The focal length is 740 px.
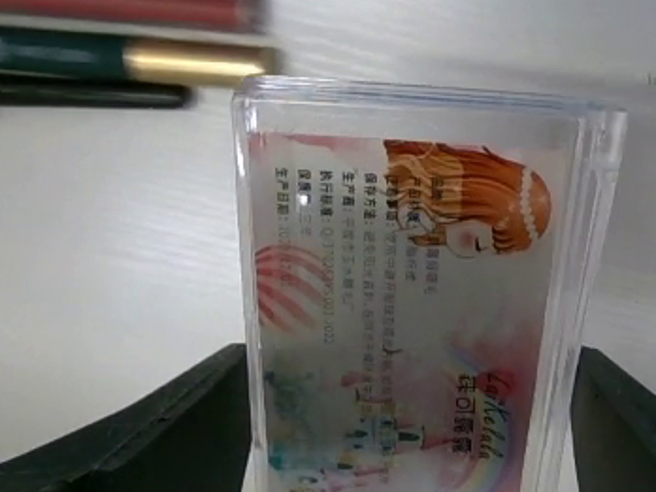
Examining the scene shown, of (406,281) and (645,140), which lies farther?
(645,140)

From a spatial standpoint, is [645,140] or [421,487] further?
[645,140]

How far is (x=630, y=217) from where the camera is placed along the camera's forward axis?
0.730 feet

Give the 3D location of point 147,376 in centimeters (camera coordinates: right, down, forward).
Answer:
(-6.5, 4.8, 28.3)

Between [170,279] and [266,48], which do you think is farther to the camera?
[170,279]

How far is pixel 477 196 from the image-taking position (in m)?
0.121

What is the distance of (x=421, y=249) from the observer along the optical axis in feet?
0.414

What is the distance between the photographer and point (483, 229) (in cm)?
12.3

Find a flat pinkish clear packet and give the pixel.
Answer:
[396,368]

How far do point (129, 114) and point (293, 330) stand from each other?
13.6 centimetres

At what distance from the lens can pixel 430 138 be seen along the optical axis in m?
0.120

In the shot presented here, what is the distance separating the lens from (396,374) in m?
0.137

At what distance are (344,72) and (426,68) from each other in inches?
0.99

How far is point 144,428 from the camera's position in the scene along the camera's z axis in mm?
102

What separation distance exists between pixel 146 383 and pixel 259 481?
0.142 meters

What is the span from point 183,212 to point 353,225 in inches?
5.45

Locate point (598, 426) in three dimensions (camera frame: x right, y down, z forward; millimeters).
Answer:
(43, 29, 114)

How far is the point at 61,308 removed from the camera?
28.0 cm
